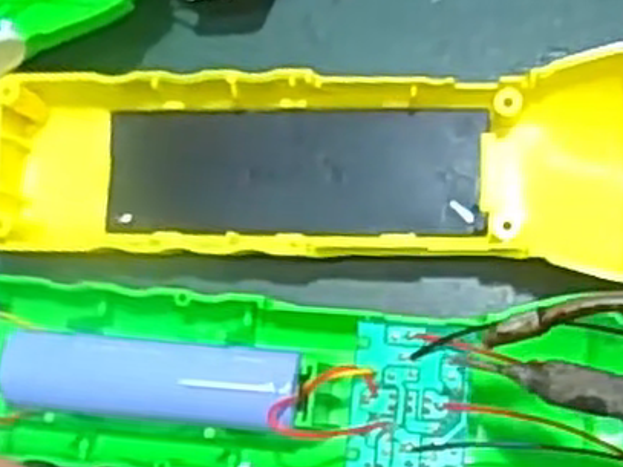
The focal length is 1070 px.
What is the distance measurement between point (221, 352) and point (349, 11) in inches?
3.75

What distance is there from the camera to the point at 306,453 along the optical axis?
0.816ft

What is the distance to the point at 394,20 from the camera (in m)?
0.276

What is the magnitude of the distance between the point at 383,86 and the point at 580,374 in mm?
90

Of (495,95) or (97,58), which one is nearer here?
(495,95)

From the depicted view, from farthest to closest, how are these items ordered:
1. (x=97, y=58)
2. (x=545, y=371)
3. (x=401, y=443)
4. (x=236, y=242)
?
(x=97, y=58) → (x=236, y=242) → (x=401, y=443) → (x=545, y=371)

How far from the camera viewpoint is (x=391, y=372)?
0.232 metres

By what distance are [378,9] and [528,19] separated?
1.50 inches

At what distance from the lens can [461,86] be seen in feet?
0.809

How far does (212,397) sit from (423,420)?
49 millimetres

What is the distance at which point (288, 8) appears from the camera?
28.1 cm

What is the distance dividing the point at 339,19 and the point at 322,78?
0.033m

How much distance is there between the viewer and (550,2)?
0.270m

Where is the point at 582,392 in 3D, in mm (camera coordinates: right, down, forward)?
(49, 29, 191)

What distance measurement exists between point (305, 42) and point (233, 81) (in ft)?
0.108

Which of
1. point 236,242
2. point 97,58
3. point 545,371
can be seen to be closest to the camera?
point 545,371

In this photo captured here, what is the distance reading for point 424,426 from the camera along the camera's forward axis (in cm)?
22.8

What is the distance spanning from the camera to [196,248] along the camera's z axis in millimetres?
252

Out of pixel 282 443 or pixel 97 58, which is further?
pixel 97 58

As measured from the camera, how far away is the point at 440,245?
0.244 meters

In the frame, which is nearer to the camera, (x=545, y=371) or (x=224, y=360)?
(x=545, y=371)

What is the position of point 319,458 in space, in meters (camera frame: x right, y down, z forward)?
(0.002, 0.052, 0.247)

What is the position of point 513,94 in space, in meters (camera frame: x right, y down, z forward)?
(0.046, -0.032, 0.243)
